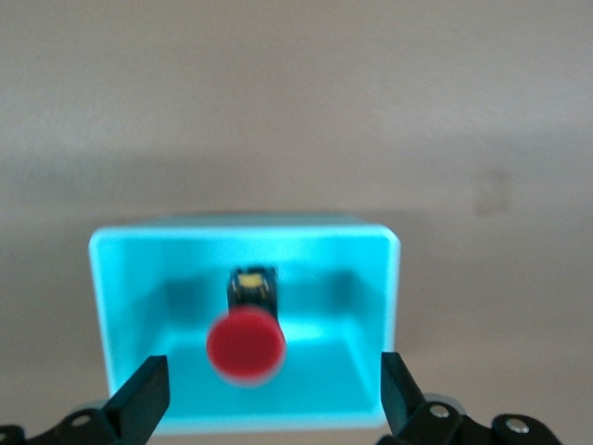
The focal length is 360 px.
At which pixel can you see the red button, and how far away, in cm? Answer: (245,345), 16.5 cm
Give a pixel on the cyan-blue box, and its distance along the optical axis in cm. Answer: (389,306), 17.8 cm
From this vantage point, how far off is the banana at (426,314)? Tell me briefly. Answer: I can't find the banana in this picture.
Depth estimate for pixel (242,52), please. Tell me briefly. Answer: From where the picture was taken, pixel (242,52) is about 21.1 cm away.
